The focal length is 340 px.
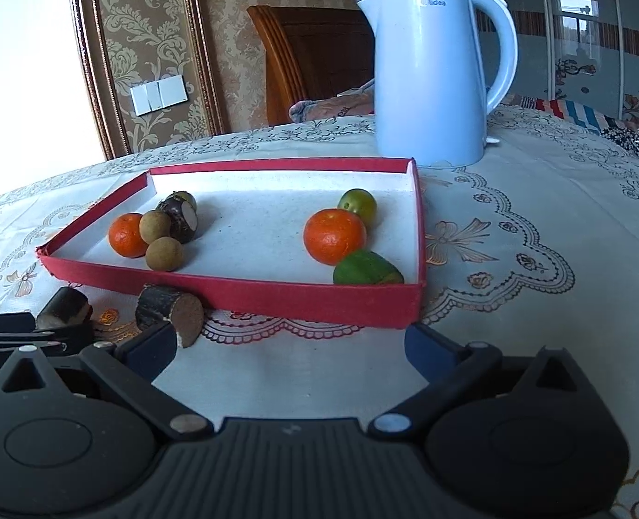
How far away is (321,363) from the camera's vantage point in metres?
0.18

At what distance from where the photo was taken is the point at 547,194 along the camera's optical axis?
308 millimetres

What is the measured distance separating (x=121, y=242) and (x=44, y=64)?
2.777ft

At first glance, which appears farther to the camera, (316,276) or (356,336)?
(316,276)

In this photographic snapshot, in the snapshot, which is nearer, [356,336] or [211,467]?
[211,467]

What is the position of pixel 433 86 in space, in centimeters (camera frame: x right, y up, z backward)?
(13.6, 19.6, -35.1)

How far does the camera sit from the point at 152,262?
0.812ft

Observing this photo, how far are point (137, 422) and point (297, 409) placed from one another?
11.6 centimetres

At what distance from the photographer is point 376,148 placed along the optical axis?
0.46 m

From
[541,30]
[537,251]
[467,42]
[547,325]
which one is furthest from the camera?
[541,30]

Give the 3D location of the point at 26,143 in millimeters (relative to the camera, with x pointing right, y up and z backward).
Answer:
(-820, 319, -677)

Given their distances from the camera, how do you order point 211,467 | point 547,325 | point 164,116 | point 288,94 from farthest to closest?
1. point 288,94
2. point 164,116
3. point 547,325
4. point 211,467

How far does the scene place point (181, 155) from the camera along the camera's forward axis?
1.810 feet

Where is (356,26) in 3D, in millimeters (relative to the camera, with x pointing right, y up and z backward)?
(198, 1090, -1365)

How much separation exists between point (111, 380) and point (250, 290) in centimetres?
13.2

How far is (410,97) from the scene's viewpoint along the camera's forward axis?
36.8cm

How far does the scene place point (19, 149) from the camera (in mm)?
670

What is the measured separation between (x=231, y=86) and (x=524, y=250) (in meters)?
1.17

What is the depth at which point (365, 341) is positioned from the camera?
0.19 metres

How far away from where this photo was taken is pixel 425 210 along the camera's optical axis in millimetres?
303

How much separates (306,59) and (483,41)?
8.886 feet

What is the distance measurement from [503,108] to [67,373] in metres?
0.85

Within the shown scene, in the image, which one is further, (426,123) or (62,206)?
(62,206)
